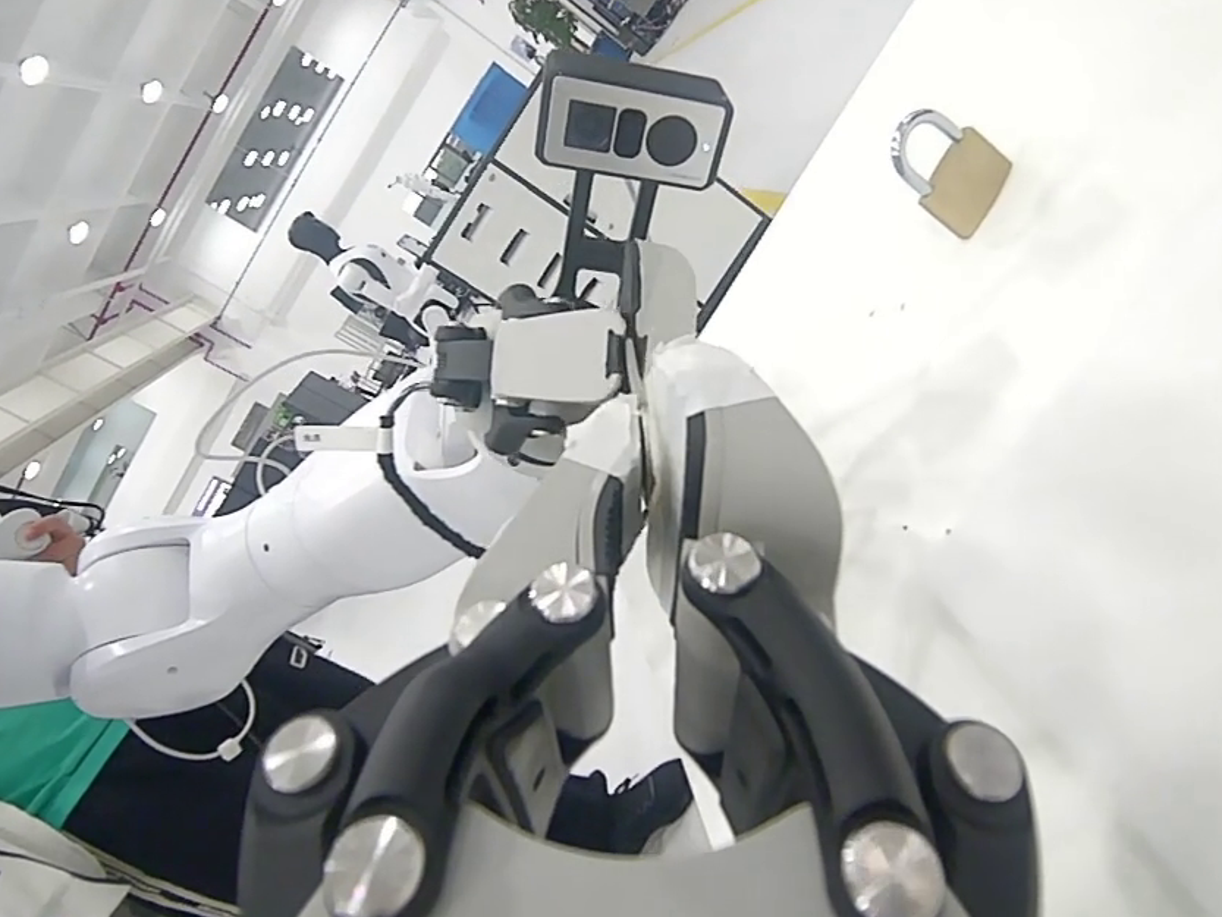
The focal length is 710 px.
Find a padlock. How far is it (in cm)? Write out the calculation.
Position in the image: (963, 190)
Edge pixels: (920, 198), (975, 130)
Size in the image = √((975 − 920)² + (198 − 130)²) = 87 px
Physical size ≈ 4.3 cm
Distance from the camera = focal length × physical size ÷ size in the image = 710 × 4.3 ÷ 87 = 35.1 cm
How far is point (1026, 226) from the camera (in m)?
0.327
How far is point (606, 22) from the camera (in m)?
5.471
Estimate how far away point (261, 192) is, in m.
5.940
